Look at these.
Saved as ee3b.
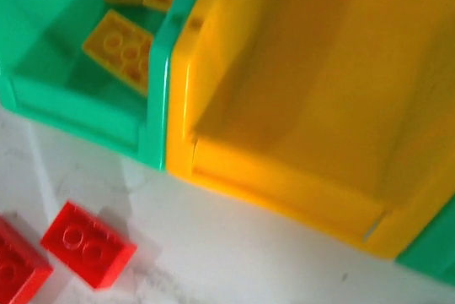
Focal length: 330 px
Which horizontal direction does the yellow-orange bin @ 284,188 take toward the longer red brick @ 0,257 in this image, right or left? left
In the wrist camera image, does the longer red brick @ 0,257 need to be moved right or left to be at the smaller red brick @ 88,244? right
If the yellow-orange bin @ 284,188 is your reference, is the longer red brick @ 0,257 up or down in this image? down
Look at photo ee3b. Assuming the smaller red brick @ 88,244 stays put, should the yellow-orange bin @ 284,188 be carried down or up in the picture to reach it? down
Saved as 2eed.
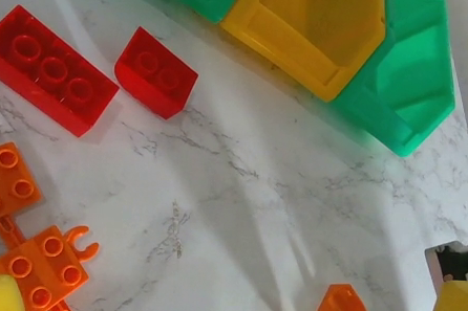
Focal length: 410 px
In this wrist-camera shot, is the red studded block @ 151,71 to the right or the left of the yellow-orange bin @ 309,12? left
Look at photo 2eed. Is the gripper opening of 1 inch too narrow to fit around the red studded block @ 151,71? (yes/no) yes
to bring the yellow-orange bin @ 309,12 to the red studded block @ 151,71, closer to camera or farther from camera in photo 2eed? closer
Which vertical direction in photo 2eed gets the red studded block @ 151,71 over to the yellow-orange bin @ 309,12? up
